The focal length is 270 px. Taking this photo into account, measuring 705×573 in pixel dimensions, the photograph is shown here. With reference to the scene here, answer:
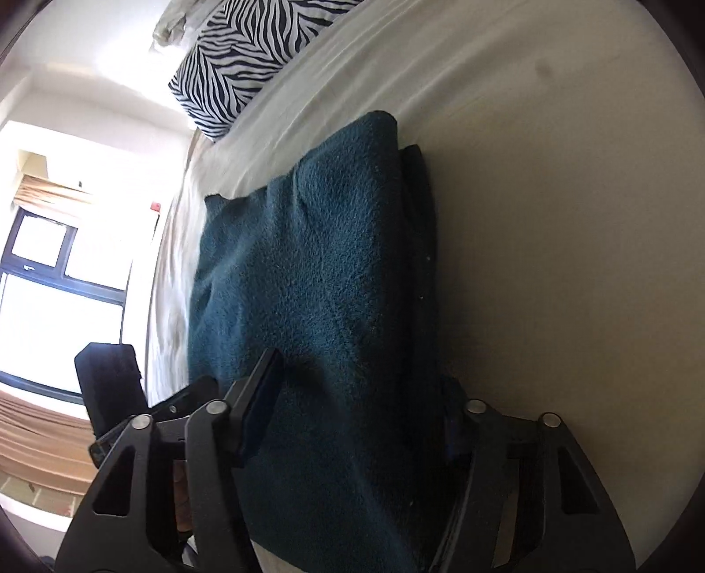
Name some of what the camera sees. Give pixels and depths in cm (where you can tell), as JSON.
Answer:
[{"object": "sweater", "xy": [317, 282], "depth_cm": 11.5}, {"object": "window", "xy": [53, 282]}]

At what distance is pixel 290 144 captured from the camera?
9.88 inches

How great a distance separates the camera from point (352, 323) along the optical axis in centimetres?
9.5

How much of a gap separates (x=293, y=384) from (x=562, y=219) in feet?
0.428

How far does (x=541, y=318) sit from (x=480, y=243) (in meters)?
0.040

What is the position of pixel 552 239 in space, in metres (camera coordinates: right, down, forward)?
(0.078, -0.017, 0.081)

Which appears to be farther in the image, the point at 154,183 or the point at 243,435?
the point at 154,183

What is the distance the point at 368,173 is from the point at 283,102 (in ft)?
1.001

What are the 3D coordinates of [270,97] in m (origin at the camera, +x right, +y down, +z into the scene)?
(-0.127, -0.317, 0.372)

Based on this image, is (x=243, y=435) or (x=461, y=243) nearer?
(x=243, y=435)

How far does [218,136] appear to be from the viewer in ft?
1.994

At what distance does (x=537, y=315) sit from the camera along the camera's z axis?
0.081 metres

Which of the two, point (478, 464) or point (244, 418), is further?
point (244, 418)

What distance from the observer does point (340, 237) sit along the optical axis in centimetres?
11.3

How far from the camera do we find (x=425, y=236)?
115mm

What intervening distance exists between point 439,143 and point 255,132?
336mm

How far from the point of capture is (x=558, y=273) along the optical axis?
7.8 centimetres

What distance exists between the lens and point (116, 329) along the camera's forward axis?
5.684 feet
